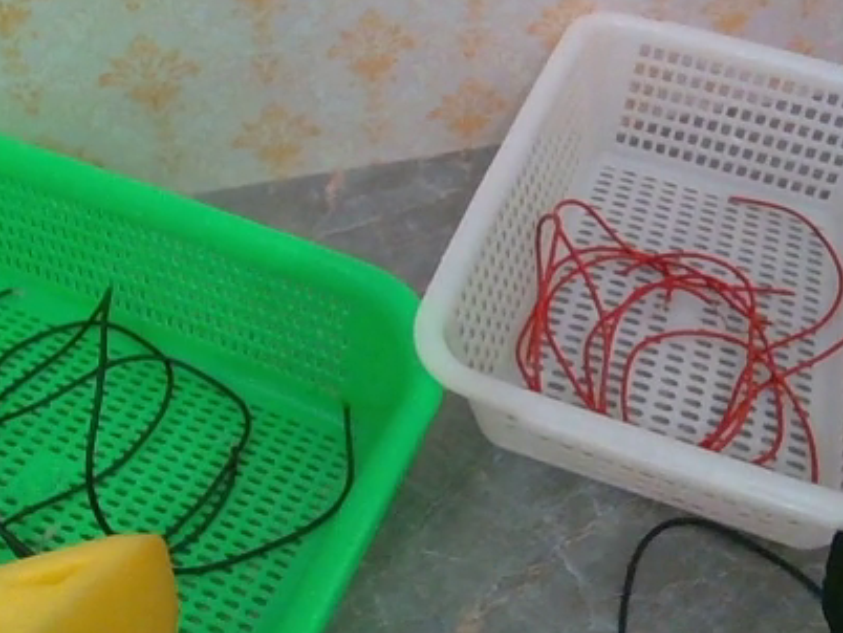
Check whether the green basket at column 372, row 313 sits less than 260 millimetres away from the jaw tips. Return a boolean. False
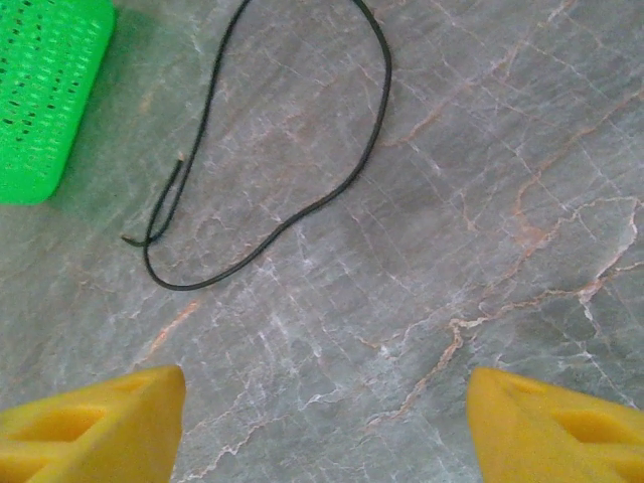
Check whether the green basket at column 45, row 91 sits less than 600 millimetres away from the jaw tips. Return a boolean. True
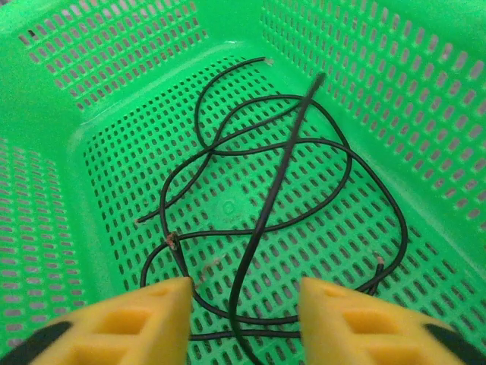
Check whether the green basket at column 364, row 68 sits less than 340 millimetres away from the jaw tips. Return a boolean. True
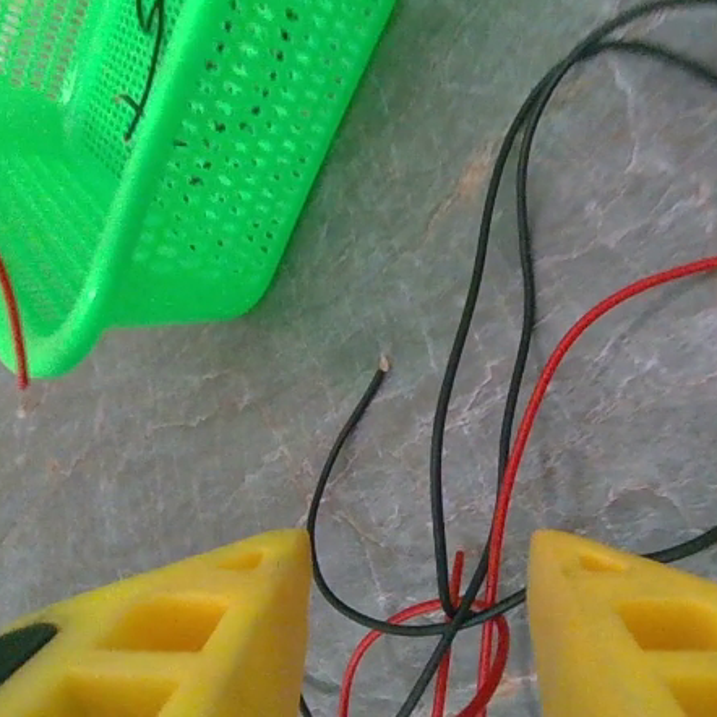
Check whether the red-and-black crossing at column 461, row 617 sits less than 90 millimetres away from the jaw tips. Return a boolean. False
